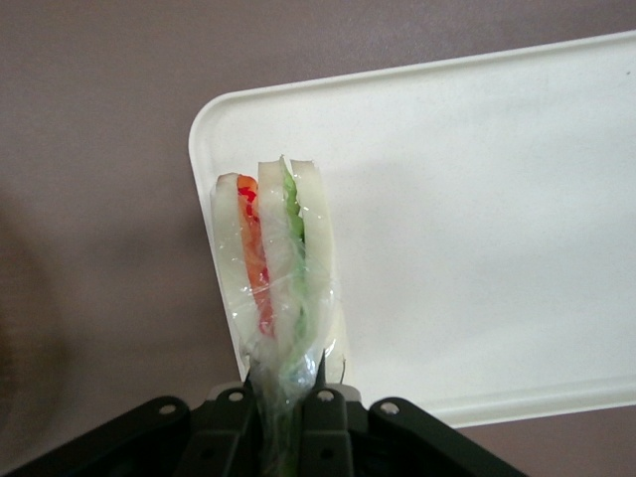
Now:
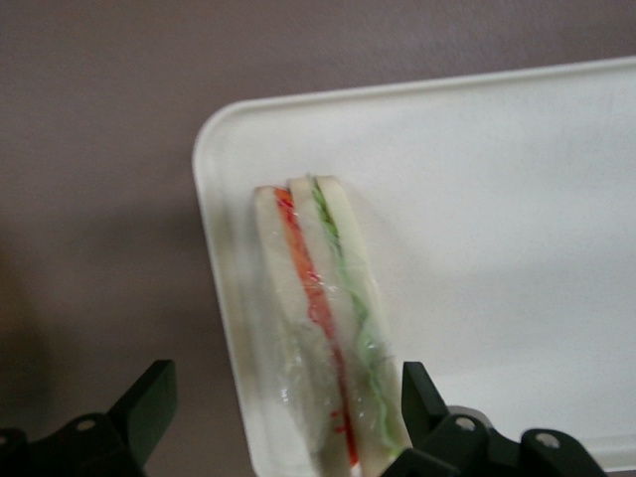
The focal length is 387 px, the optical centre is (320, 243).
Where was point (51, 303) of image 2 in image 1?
[67, 280]
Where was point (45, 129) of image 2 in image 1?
[58, 124]
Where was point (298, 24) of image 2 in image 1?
[274, 25]
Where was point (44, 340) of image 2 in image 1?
[61, 313]
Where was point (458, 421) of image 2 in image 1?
on the gripper
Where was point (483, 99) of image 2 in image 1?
[437, 84]
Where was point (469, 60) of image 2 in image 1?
[423, 50]
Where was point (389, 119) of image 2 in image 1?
[356, 104]
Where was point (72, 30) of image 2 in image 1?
[79, 37]
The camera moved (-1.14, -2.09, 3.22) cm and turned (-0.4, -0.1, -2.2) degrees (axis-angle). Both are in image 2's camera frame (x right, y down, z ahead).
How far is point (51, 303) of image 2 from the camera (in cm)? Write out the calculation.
Match in image 1: (67, 280)
Lens distortion: small
Without the rotation = (67, 280) rotated by (0.4, 0.1, 2.2) degrees = (67, 268)
Parallax in y = 268 − 303 = -35 px
Pixels from centre = 268 − 243 = 25 px
Depth = (focal length × move down − pixels from centre × move ahead) / parallax = (387 × (-2.09) − 25 × 3.22) / (-35) = (-808.83 − 80.5) / (-35) = -889.33 / (-35) = 25.4 cm
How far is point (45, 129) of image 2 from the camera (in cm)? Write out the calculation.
Match in image 1: (58, 124)
Lens distortion: small
Without the rotation = (58, 124) rotated by (0.4, 0.1, 2.2) degrees = (63, 111)
Parallax in x = 63 − 45 = 18 px
Pixels from centre = 63 − 320 = -257 px
Depth = (focal length × move right − pixels from centre × move ahead) / parallax = (387 × (-1.14) − (-257) × 3.22) / 18 = (-441.18 − (-827.54)) / 18 = 386.36 / 18 = 21.5 cm
